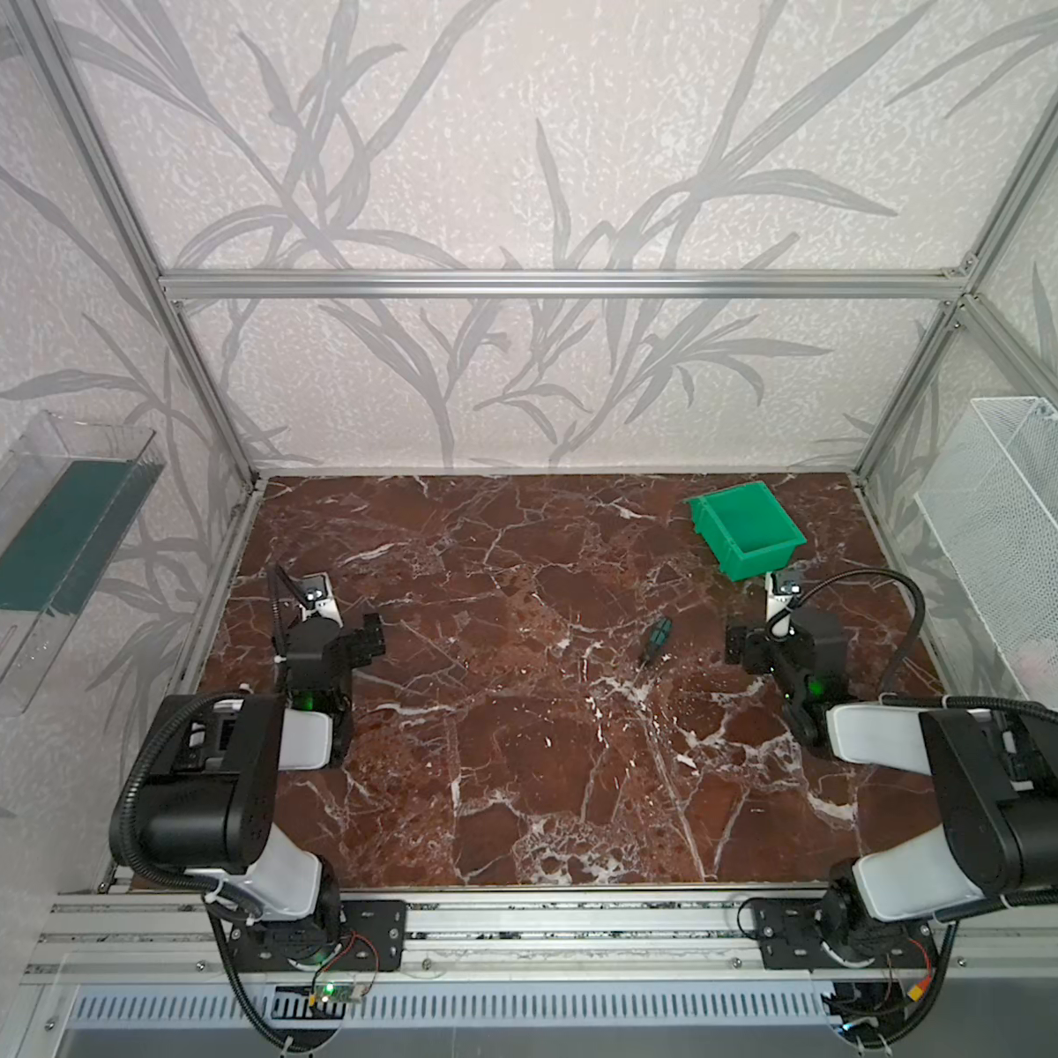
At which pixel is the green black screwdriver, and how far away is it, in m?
(663, 632), 0.997 m
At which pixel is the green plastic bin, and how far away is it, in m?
(745, 529), 1.052 m
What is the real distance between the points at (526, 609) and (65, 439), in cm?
66.0
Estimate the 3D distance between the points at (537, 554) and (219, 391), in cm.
61.3
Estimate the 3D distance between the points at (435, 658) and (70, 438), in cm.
55.6
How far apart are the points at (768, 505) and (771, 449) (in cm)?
21.6
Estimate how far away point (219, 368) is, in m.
1.09
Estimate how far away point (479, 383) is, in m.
1.13
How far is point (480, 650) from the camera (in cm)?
100.1
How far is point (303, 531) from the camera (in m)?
1.15
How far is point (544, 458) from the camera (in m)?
1.26
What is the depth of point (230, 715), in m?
0.54
